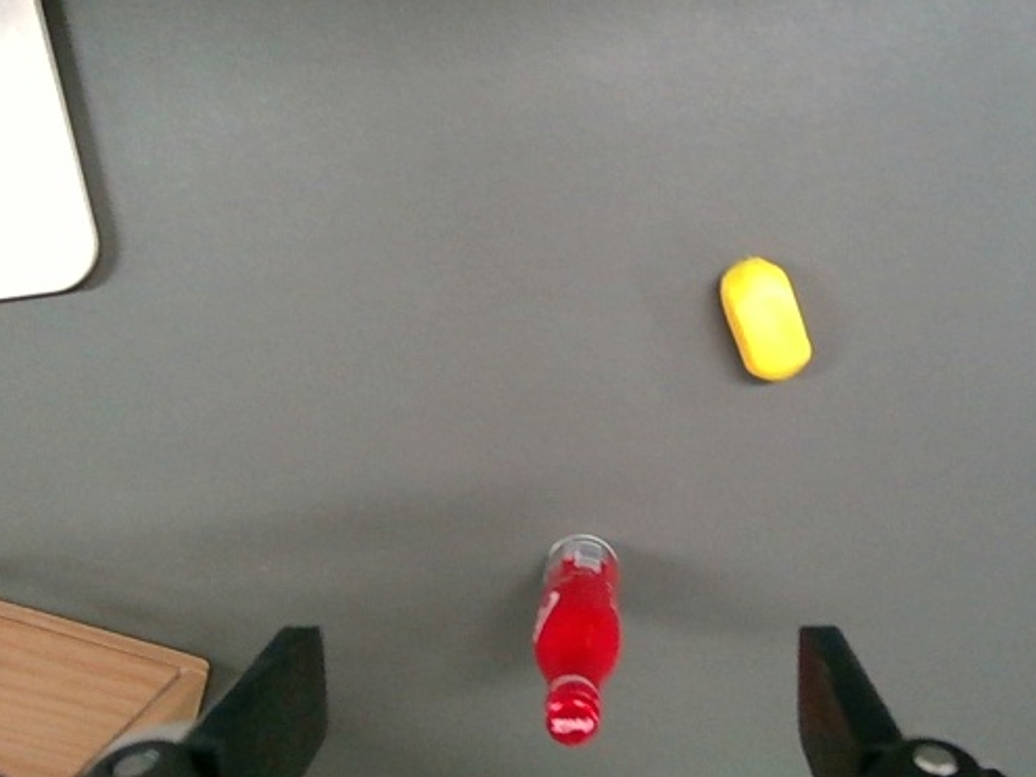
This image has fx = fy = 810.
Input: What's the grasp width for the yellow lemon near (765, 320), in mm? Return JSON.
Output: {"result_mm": 49}
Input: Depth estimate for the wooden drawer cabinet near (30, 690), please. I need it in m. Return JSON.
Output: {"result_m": 0.531}
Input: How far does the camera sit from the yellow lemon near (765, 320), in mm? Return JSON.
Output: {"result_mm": 509}
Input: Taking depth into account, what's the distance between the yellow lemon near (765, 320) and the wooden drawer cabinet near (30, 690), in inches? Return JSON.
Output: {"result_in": 21.4}
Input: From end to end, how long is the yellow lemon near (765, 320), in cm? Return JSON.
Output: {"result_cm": 8.1}
